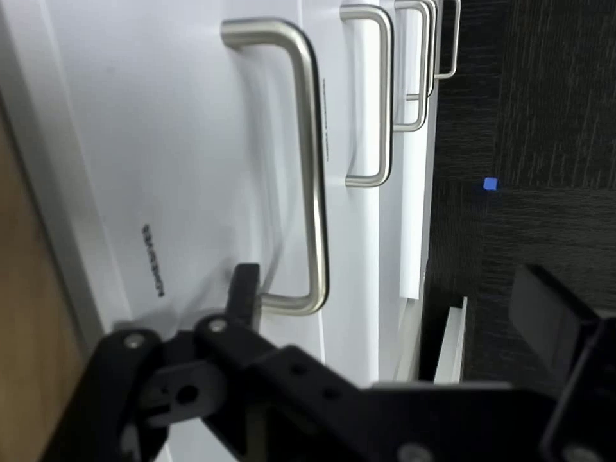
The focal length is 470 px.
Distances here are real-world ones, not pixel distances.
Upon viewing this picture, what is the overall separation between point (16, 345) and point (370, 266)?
348mm

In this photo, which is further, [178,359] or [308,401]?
[178,359]

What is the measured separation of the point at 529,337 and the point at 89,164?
135 mm

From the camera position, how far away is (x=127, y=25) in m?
0.11

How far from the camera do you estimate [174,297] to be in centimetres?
13.3

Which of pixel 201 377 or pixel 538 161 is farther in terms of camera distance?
pixel 538 161

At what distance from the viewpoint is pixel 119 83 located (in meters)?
0.11

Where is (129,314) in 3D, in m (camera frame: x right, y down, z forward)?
(-0.044, 0.021, 0.116)

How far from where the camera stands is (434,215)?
972mm

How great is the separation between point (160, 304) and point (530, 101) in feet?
2.80

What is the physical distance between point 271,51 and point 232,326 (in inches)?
4.37

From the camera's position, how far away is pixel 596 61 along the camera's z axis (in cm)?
77.3

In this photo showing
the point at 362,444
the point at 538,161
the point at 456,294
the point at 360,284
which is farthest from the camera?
the point at 456,294

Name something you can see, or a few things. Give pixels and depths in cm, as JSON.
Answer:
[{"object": "drawer", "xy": [155, 160], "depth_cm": 12.1}]

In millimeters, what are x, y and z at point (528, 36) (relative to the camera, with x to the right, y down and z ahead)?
(364, -321, 788)

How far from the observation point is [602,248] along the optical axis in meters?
0.89

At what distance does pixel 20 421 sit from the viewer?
0.297 feet

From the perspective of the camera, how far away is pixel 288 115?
196mm
